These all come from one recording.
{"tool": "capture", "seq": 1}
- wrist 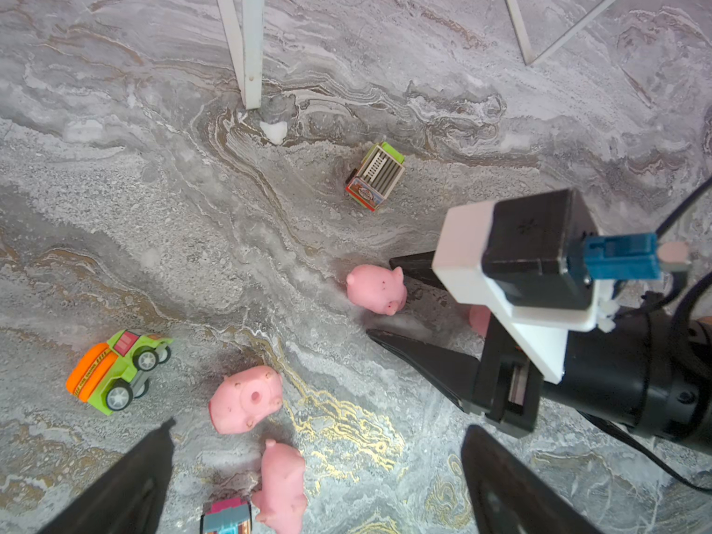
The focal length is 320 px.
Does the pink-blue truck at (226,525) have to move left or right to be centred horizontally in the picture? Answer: Right
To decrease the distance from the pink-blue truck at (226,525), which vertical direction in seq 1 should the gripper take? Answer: Down
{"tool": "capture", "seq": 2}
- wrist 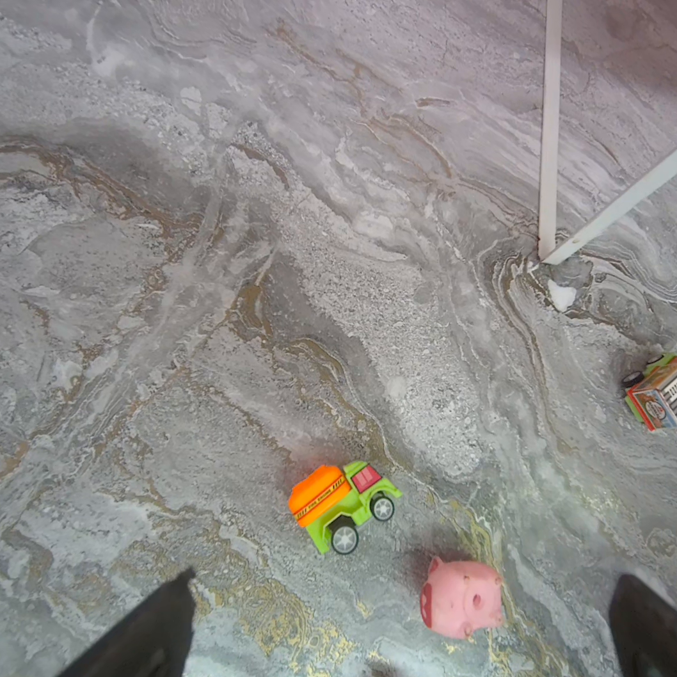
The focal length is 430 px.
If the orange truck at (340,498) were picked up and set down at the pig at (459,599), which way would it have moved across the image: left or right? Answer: Right
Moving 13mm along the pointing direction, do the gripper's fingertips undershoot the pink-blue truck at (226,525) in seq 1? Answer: Yep
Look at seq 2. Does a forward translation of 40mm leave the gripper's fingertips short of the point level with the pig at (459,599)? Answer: Yep
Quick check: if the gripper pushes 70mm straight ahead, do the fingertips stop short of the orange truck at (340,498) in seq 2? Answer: Yep
